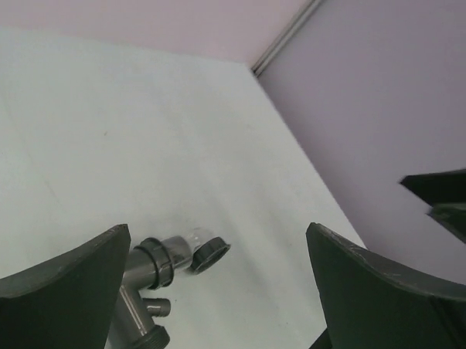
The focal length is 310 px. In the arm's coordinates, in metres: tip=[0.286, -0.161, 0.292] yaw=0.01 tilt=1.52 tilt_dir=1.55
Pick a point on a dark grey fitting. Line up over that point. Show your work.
Dark grey fitting: at (155, 260)
Spot straight below the gripper: (84, 327)
Error right in the image ~ 0.051 m
Error up in the image ~ 0.069 m
Image right, in the arm's axes = (cos(yaw), sin(yaw)) = (cos(0.01), sin(0.01)) = (1.000, 0.010)
Image up, in the arm's axes = (-sin(yaw), cos(yaw)) = (-0.010, 1.000)
Move = error right * image right + error up * image up = 0.051 * (1.000, 0.010) + 0.069 * (-0.010, 1.000) = (0.050, 0.070) m
Goal = tip + move = (0.286, -0.161) + (0.050, 0.070) = (0.336, -0.091) m
Distance to move = sqrt(0.050**2 + 0.070**2) = 0.086 m
Already lined up (within 0.02 m)? 0.086 >= 0.02, so no
